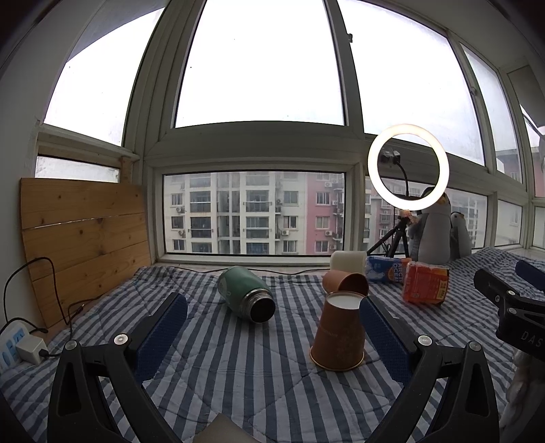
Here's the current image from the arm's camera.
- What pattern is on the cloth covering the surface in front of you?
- Stripes
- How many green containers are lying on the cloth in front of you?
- One
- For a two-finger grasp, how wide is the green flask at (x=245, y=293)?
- 7 cm
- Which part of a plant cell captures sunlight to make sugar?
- The chloroplast
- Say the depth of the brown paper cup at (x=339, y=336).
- 21 cm
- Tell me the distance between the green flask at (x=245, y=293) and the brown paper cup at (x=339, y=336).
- 16 cm
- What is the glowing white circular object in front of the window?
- A ring light
